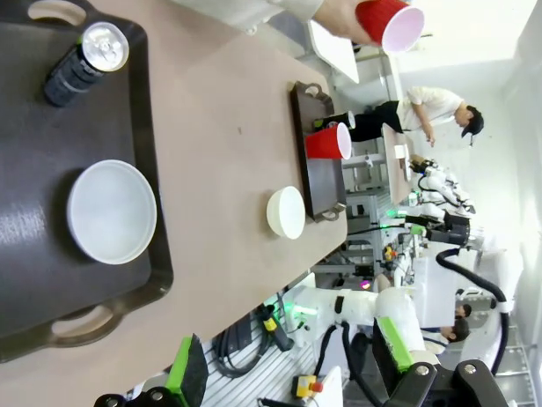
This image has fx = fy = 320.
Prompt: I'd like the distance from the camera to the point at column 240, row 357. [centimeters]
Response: 79.7 cm.

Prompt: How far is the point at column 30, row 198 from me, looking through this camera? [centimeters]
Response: 27.5 cm.

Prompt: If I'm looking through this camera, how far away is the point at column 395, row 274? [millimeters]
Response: 2533 mm.

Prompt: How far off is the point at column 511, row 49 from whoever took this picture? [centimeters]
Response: 362.9 cm.

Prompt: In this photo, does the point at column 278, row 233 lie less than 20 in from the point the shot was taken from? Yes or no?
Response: No.

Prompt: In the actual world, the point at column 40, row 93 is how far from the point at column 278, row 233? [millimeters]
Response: 534 mm.

